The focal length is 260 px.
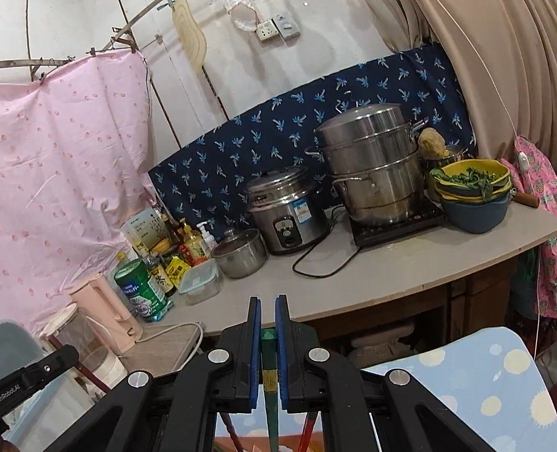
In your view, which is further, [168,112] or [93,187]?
[168,112]

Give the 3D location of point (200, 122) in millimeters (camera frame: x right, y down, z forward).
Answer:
(-368, -500, 1134)

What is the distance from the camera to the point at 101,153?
0.871 meters

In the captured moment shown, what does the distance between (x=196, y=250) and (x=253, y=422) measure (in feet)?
2.549

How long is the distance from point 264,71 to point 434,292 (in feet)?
3.517

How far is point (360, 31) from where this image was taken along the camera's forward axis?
34.05 inches

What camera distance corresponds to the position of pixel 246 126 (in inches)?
39.55

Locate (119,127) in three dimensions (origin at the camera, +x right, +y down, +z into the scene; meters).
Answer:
(-0.713, -0.460, 0.955)

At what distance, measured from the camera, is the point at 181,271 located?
983 millimetres

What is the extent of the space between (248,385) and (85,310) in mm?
749

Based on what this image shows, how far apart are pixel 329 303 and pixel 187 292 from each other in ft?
1.520

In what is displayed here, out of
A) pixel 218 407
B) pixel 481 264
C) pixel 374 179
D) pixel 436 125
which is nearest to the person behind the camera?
pixel 218 407

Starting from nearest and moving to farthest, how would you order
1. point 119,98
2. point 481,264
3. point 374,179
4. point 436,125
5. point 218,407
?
1. point 218,407
2. point 481,264
3. point 374,179
4. point 436,125
5. point 119,98

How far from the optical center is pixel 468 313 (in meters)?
0.630

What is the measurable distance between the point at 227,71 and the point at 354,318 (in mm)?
1126

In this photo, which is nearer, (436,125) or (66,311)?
(66,311)

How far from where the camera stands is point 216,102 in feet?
3.571

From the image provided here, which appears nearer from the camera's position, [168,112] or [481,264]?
[481,264]

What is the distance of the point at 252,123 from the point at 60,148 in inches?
31.28

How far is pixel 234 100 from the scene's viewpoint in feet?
3.529

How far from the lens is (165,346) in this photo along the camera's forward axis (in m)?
0.592

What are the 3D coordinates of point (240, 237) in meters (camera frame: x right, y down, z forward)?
(-0.129, 0.039, 0.877)

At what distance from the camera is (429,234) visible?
0.642m
